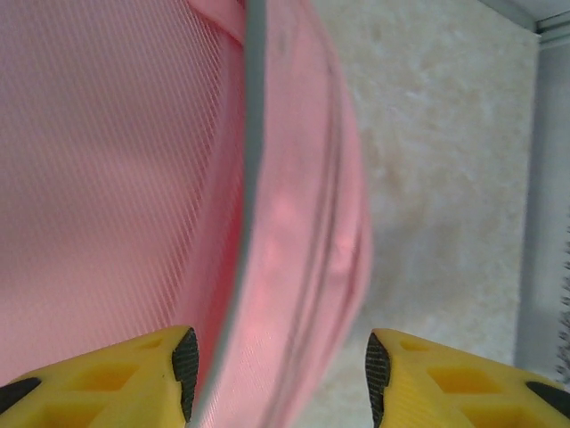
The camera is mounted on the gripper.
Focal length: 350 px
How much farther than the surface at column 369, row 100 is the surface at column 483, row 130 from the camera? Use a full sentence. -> How much farther the surface at column 483, row 130 is than the surface at column 369, row 100 from the camera: 12.8 centimeters.
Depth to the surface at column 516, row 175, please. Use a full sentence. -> The camera sees the surface at column 516, row 175 at a depth of 52.6 centimeters.
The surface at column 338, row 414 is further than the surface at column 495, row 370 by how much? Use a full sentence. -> Taking the surface at column 495, row 370 as the reference, the surface at column 338, row 414 is farther away by 27.4 centimeters.
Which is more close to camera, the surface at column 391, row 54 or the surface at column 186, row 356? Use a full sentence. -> From the camera's viewpoint, the closer of the surface at column 391, row 54 and the surface at column 186, row 356 is the surface at column 186, row 356.
